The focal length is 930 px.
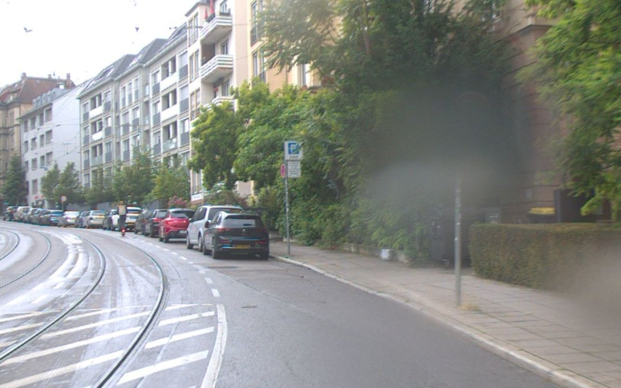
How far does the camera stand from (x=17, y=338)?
13.1m

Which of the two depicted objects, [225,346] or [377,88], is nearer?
[225,346]

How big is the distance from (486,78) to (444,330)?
490 inches

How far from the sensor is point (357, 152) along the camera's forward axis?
2415 centimetres

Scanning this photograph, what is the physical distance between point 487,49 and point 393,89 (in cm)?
277

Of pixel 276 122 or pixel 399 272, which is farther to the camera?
pixel 276 122

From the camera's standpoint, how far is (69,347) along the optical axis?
11.8 m

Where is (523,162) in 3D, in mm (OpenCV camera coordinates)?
(5779, -825, 25052)

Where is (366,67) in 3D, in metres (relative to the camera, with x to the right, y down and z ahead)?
(1.52, -3.27, 25.33)

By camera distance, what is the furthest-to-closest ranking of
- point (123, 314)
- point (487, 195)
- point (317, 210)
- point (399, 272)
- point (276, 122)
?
point (276, 122) → point (317, 210) → point (487, 195) → point (399, 272) → point (123, 314)

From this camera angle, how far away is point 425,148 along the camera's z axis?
23.7 meters

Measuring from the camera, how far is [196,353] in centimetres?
1098

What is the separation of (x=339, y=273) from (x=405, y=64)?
221 inches

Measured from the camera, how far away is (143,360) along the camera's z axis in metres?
10.4

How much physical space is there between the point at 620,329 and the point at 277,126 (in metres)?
28.7

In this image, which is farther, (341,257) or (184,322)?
(341,257)

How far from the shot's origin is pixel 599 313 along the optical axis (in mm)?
12824

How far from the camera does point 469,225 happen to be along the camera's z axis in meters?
22.6

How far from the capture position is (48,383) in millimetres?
9346

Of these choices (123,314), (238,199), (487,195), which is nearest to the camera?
(123,314)

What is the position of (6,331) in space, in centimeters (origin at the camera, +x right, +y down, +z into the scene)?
(-447, 194, 1400)

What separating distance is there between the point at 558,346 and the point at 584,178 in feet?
16.9

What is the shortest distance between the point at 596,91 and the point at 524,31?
12.2 meters
